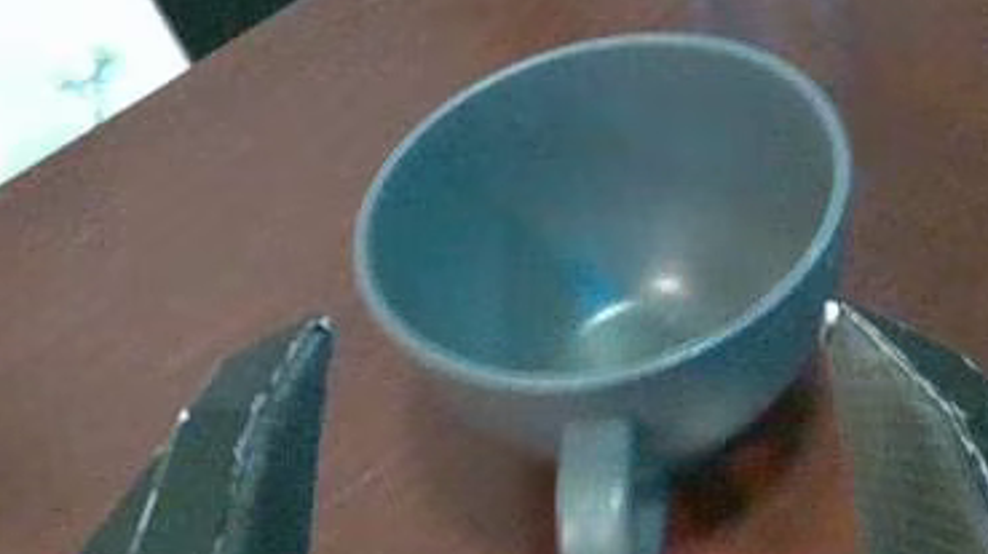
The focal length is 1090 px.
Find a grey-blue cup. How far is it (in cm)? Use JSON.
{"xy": [595, 242], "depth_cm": 26.5}
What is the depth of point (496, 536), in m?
0.241
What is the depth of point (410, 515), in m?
0.252
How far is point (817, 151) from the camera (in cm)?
21.2
